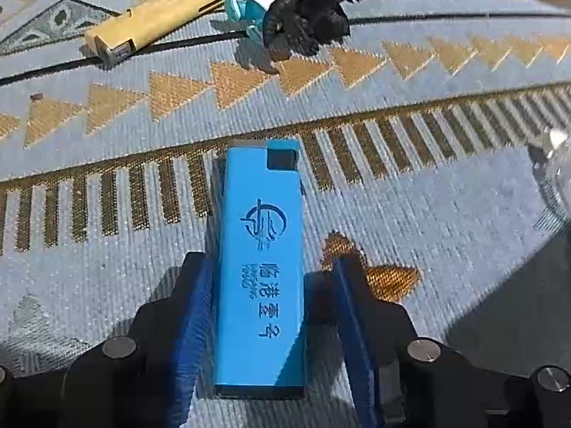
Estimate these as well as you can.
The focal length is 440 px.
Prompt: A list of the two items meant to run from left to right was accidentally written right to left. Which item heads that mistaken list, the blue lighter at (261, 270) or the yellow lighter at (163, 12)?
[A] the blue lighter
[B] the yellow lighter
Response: A

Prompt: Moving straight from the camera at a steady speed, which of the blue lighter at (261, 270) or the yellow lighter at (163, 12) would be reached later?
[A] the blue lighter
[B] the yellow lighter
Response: B

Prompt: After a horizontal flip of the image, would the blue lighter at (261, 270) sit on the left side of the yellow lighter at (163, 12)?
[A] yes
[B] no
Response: A

